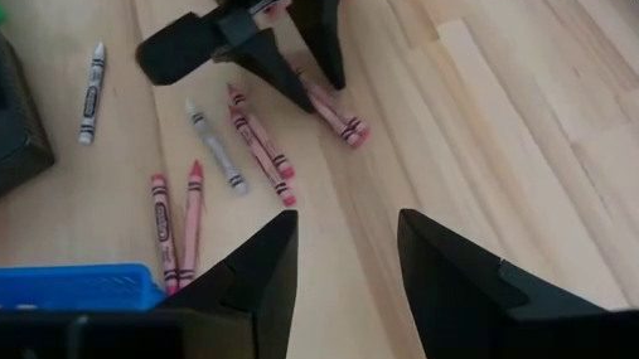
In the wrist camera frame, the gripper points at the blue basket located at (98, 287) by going down.
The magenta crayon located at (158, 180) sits twenty-two centimetres from the gripper's fingertips.
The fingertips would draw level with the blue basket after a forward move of eleven centimetres.
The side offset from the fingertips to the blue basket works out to fourteen centimetres left.
